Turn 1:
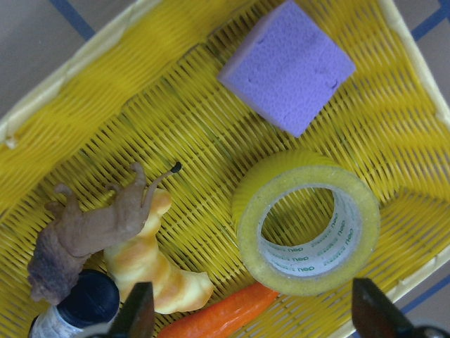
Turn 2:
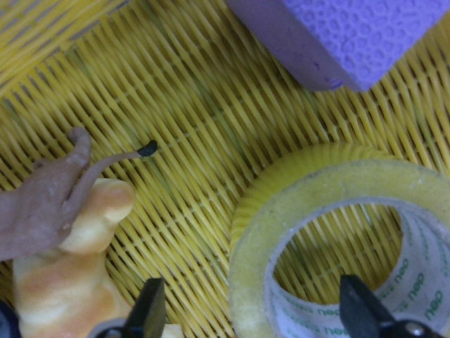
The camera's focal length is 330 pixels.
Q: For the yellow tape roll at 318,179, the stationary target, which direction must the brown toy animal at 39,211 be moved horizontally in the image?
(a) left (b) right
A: b
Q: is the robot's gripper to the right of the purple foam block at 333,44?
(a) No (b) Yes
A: a
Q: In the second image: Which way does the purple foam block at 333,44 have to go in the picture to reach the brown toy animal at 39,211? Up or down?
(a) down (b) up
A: a
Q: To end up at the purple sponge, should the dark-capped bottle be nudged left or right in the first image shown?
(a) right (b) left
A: a
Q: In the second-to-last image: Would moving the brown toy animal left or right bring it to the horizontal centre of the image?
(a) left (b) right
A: b
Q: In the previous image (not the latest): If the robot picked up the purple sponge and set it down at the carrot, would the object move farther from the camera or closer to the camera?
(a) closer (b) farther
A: b
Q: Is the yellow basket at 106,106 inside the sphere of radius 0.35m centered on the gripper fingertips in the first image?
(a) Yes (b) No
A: a
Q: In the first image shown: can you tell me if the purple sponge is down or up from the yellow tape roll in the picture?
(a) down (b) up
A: b
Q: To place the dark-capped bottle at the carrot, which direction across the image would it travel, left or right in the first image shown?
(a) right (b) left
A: a
